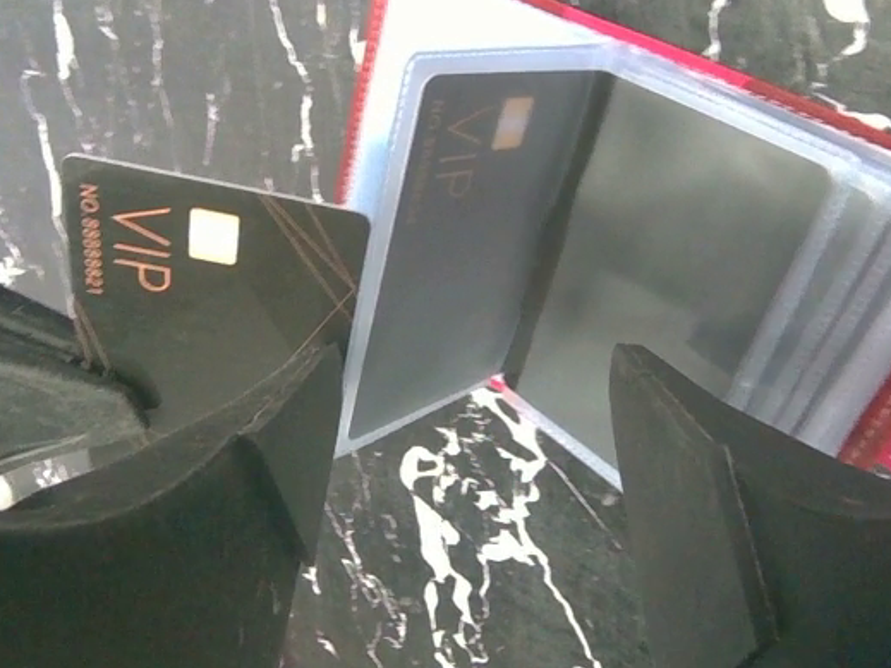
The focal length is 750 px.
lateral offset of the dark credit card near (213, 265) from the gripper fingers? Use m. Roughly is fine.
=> 0.04 left
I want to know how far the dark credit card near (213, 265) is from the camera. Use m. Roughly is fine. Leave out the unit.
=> 0.14
